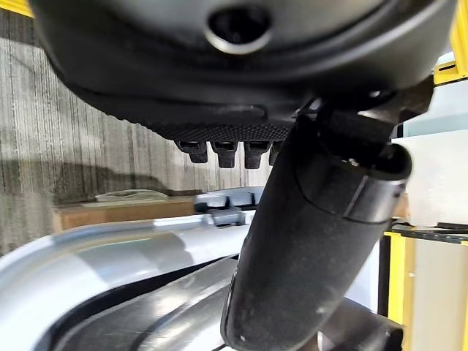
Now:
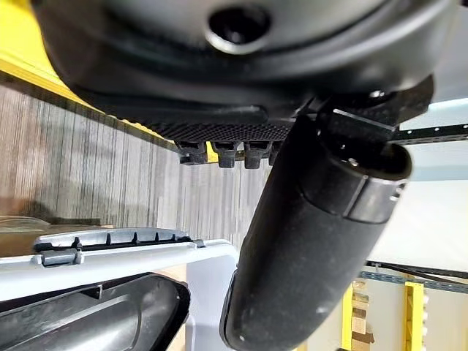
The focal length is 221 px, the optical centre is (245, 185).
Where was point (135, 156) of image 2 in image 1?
hidden
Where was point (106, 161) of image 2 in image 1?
hidden
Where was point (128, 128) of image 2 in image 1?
hidden
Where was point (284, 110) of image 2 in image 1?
on the gripper
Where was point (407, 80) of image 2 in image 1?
on the gripper
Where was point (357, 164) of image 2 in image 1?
on the gripper
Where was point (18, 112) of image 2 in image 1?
hidden
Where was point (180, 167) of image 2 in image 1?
hidden
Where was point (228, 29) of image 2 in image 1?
on the gripper
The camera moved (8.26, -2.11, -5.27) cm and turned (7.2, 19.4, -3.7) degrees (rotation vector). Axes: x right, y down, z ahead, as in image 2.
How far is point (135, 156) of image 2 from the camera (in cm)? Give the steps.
In image 1: hidden, so can't triangulate
Estimated depth ≈ 71.3 cm
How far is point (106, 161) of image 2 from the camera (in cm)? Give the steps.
In image 1: hidden, so can't triangulate
Estimated depth ≈ 63.2 cm
